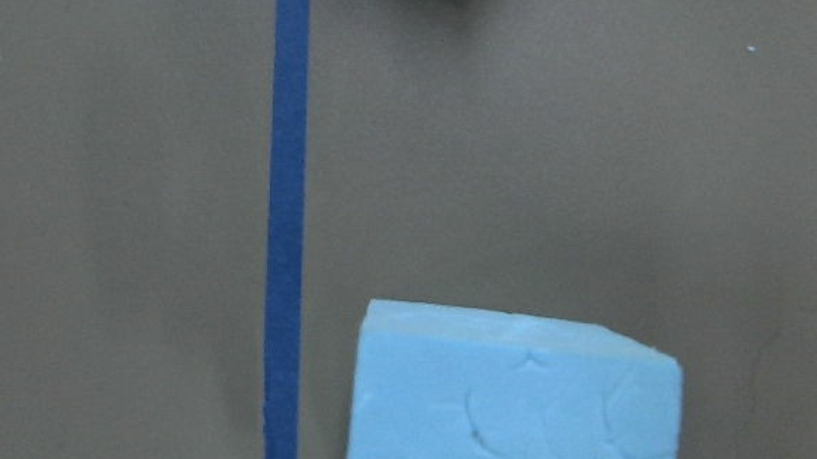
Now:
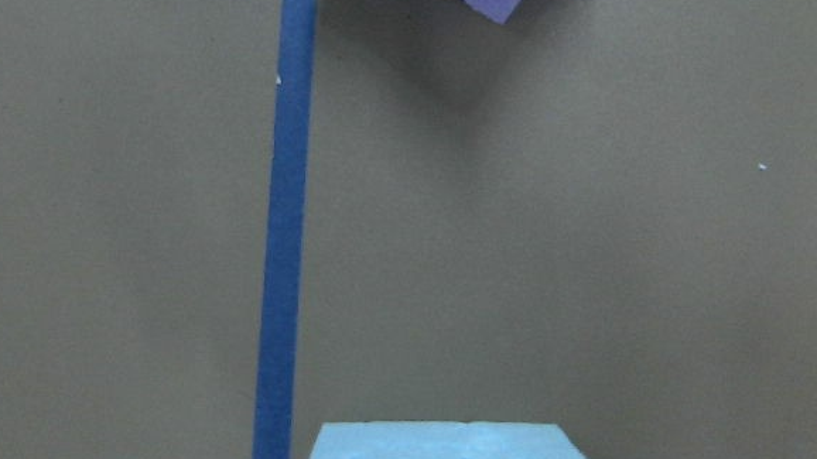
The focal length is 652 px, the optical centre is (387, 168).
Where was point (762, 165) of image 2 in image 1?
[752, 48]
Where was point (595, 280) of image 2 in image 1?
[592, 162]
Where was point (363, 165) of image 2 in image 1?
[363, 60]
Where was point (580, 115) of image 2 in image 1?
[573, 4]
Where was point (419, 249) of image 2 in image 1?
[419, 138]
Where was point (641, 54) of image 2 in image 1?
out of view
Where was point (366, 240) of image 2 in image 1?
[368, 131]
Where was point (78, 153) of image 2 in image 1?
[86, 57]
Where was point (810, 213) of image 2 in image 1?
[800, 92]
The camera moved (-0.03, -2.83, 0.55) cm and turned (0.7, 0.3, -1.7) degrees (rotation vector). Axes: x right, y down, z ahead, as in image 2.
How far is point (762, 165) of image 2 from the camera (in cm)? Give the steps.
Match in image 1: (752, 48)
Lens distortion: small
With the camera's turn undone = (752, 48) rotated by (-0.7, -0.3, 1.7) degrees = (750, 67)
Disparity in y = 67 − 165 = -98 px
Pixels from centre = 67 − 168 = -101 px
Depth = (focal length × move down − pixels from centre × move ahead) / disparity = (652 × (-2.83) − (-101) × 0.55) / (-98) = (-1845.16 − (-55.55)) / (-98) = -1789.61 / (-98) = 18.3 cm
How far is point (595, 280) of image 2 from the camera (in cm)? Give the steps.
Match in image 1: (592, 162)
Lens distortion: small
With the camera's turn undone = (592, 162) rotated by (-0.7, -0.3, 1.7) degrees = (588, 176)
Disparity in y = 176 − 280 = -104 px
Pixels from centre = 176 − 168 = 8 px
Depth = (focal length × move down − pixels from centre × move ahead) / disparity = (652 × (-2.83) − 8 × 0.55) / (-104) = (-1845.16 − 4.4) / (-104) = -1849.56 / (-104) = 17.8 cm
